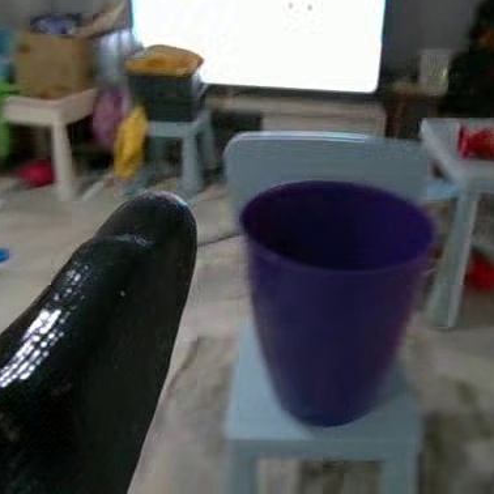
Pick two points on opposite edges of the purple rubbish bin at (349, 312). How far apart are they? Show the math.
Physical span ≈ 37.0 cm
Endpoints: (330, 182), (364, 413)
Span in pixels = √((364 − 330)² + (413 − 182)²) = 233 px
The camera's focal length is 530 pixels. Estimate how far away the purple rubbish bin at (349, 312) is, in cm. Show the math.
Distance = focal length × physical span ÷ span in pixels = 530 × 37.0 ÷ 233 = 84.2 cm
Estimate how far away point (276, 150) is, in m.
0.948
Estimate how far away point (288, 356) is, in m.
0.786
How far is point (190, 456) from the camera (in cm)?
106.6
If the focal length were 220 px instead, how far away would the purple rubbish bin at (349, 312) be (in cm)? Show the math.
Distance = focal length × physical span ÷ span in pixels = 220 × 37.0 ÷ 233 = 34.9 cm
